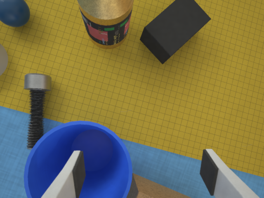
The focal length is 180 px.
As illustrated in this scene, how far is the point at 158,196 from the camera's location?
0.207 meters

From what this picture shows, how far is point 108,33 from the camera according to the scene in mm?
211

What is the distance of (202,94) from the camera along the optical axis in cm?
27.4

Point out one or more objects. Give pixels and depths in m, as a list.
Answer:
- bottle (106, 21): 0.183 m
- cup (98, 157): 0.247 m
- ball (14, 13): 0.221 m
- bolt (37, 98): 0.227 m
- box (174, 28): 0.234 m

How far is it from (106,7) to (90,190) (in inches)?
7.44

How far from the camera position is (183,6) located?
238 millimetres

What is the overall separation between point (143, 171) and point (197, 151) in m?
0.085

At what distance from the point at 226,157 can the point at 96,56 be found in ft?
0.793

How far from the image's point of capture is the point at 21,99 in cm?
24.6

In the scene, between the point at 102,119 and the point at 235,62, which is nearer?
the point at 102,119

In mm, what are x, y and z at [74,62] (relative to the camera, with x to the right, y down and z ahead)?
(-81, -52, 257)

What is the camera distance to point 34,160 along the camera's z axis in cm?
15.4

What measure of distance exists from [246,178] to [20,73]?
14.12 inches

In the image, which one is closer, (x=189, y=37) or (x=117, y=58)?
(x=189, y=37)

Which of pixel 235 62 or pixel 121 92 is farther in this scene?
pixel 235 62

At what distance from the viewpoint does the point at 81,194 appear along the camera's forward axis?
0.629ft

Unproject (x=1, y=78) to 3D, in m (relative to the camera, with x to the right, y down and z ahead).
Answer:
(-0.176, -0.027, 0.245)

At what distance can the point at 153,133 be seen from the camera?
0.262 meters
